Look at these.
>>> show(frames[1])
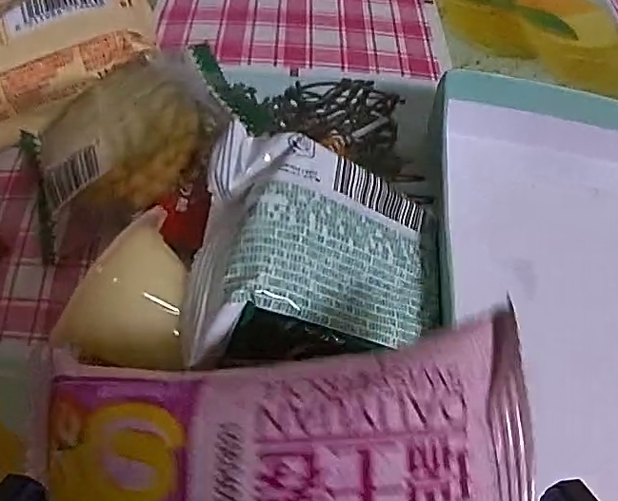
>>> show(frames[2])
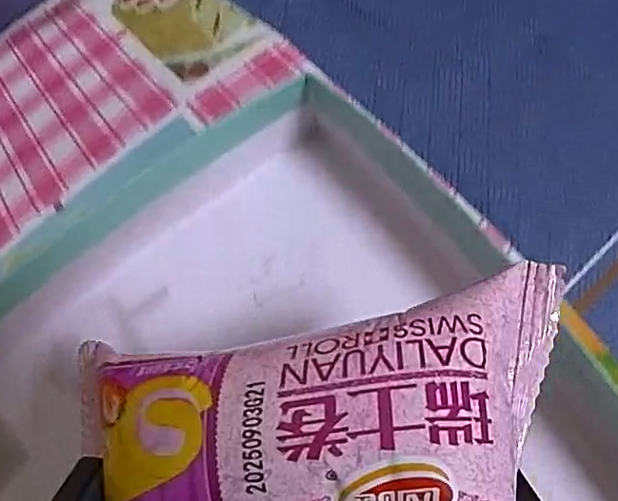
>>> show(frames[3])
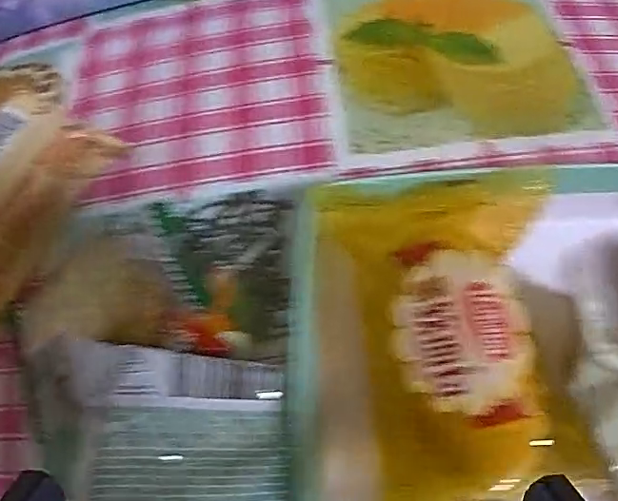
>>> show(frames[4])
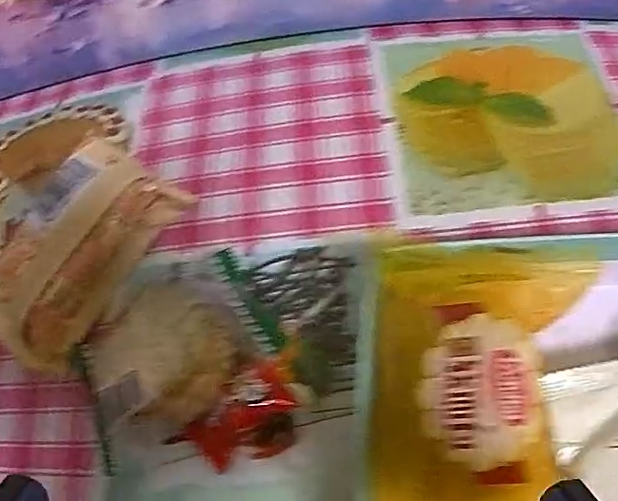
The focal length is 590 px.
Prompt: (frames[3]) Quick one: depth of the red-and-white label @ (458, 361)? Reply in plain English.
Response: The red-and-white label @ (458, 361) lies at roughly 13.8 cm from the camera.

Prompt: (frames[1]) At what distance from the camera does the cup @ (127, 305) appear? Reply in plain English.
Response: Along the camera's viewing axis, the cup @ (127, 305) is 13.4 cm out.

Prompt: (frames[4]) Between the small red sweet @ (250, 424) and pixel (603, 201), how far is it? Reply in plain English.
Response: As the crow flies, pixel (603, 201) to the small red sweet @ (250, 424) is 17.0 cm.

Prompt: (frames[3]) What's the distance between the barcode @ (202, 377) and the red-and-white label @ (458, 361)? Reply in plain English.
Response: The real-world distance between the barcode @ (202, 377) and the red-and-white label @ (458, 361) is approximately 6.9 cm.

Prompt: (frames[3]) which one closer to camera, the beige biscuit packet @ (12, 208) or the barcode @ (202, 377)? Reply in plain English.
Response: Depth-wise, of the beige biscuit packet @ (12, 208) and the barcode @ (202, 377), the nearer is the barcode.

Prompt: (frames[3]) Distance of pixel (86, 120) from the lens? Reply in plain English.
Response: The distance between the lens and pixel (86, 120) is 25.9 cm.

